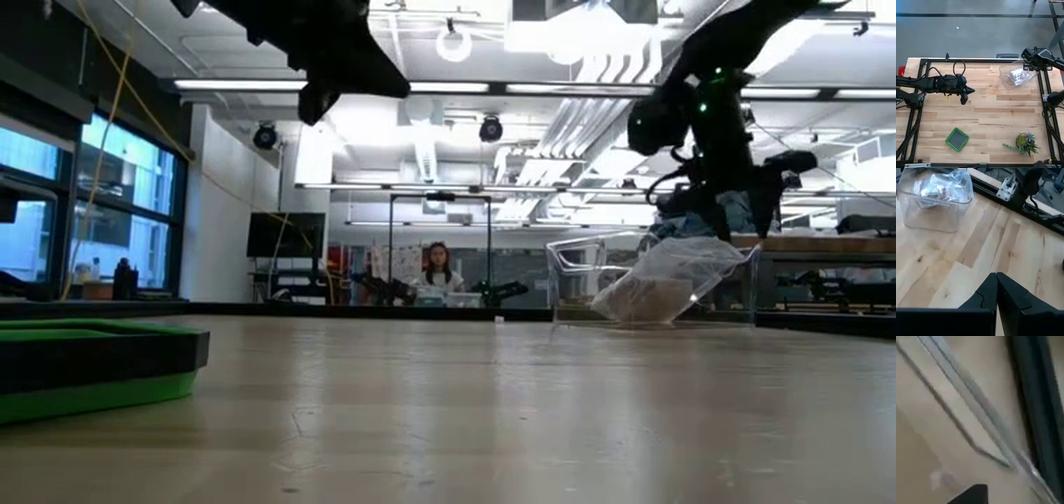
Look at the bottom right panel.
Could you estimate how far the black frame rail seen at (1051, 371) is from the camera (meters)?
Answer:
About 0.218 m from the camera.
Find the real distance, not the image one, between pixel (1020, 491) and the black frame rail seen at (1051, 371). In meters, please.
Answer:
Estimated: 0.077 m.
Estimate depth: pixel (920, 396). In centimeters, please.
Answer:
Somewhere near 21.3 cm.
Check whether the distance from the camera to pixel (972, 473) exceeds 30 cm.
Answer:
no
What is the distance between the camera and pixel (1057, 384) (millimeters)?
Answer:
Around 226 mm.
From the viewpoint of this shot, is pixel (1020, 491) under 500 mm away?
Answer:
yes
